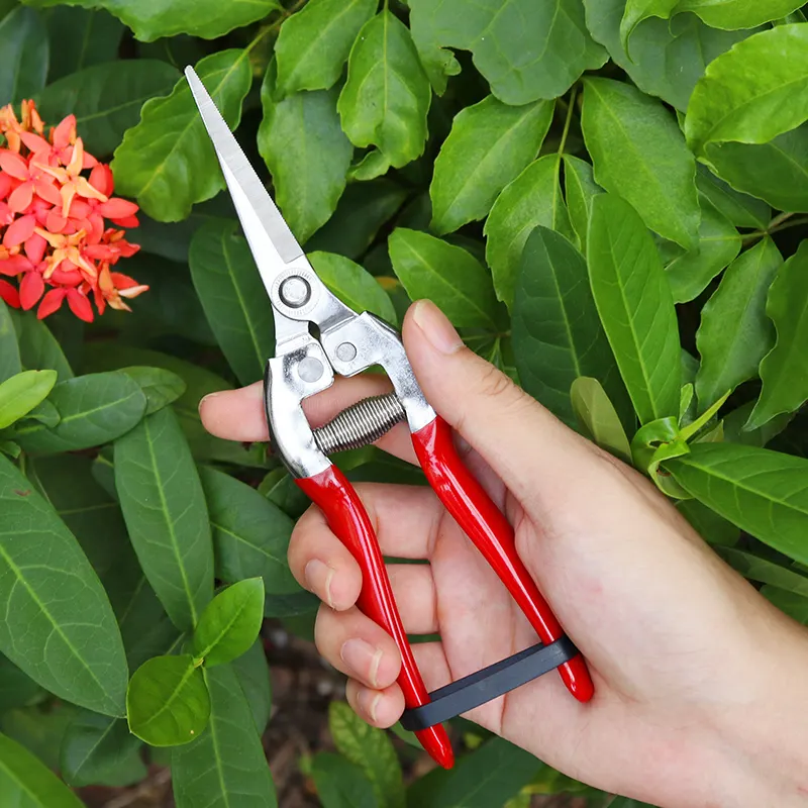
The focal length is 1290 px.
Q: Next: overall length of the pruning shears.
A) 18.0 cm
B) 10.5 cm
C) 6.1 cm
D) 3.5 cm
A: A
Q: How long is the green leaf at pixel (635, 307), as best you can tell?
A) 3.2 cm
B) 9.7 cm
C) 1.8 cm
D) 5.5 cm
A: D
Q: Can you estimate how long the handle grip at pixel (374, 590) is?
A) 32.0 cm
B) 62.3 cm
C) 8.4 cm
D) 16.4 cm
A: C
Q: Please work out how wide the coiled metal spring is.
A: 1.1 cm
Q: Next: overall length of the coiled metal spring.
A) 3.6 cm
B) 5.4 cm
C) 2.4 cm
D) 8.2 cm
A: C
Q: How long is the metal blade at pixel (247, 193) please?
A) 3.3 cm
B) 5.7 cm
C) 9.9 cm
A: B
